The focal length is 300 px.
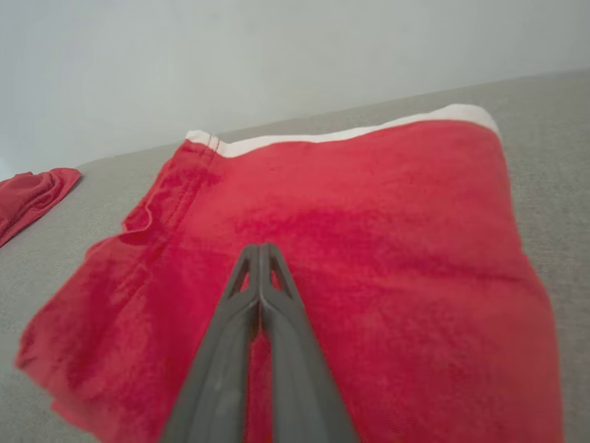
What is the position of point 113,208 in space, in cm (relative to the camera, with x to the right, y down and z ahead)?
(-18.8, -1.4, 30.1)

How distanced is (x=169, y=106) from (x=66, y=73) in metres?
0.23

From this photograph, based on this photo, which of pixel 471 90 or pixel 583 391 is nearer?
pixel 583 391

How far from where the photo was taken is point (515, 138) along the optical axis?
0.619 ft

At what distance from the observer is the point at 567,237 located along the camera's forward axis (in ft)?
0.43

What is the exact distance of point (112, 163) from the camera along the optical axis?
0.43 metres

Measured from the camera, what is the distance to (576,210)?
0.459 feet

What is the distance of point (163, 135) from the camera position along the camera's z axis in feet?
2.07

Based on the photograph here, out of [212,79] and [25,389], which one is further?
[212,79]

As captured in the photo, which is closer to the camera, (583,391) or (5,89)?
(583,391)

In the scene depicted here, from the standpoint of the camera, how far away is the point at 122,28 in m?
0.50

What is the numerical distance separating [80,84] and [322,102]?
1.653ft

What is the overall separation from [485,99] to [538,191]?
114mm

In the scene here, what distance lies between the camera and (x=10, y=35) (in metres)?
0.56

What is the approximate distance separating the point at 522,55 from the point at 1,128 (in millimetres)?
1138

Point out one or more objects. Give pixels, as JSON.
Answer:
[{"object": "garment", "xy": [369, 210]}]

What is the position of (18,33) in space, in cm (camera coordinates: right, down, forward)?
(-54.0, -37.0, 55.4)

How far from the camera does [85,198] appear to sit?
1.169ft
